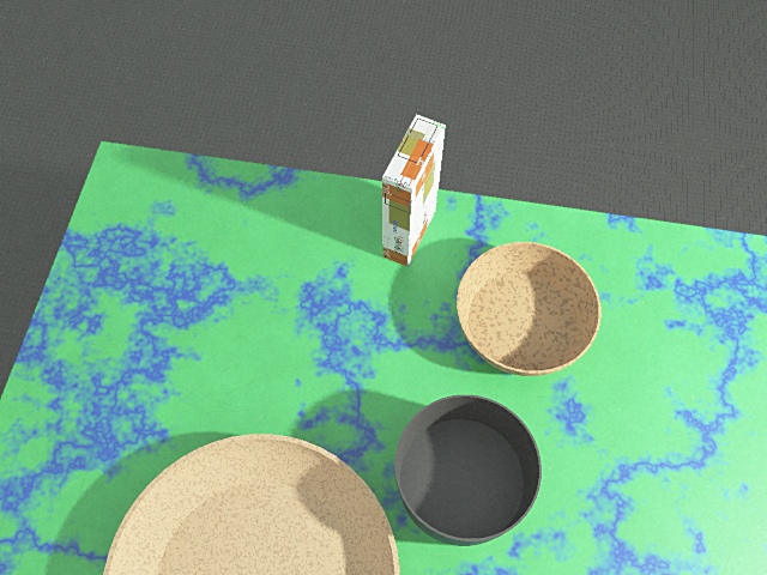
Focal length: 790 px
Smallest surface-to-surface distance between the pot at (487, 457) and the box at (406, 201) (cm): 16.7
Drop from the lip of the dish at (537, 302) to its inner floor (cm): 4.3
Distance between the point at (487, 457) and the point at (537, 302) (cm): 17.4
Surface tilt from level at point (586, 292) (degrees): 76
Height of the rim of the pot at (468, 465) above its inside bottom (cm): 6.2
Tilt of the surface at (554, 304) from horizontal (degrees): 0
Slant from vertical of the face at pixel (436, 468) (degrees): 90
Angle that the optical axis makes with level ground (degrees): 65
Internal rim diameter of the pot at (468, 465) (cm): 12.4
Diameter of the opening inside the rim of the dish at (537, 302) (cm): 13.7
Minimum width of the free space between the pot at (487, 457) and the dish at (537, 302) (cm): 4.2
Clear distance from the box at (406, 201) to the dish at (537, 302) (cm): 6.3
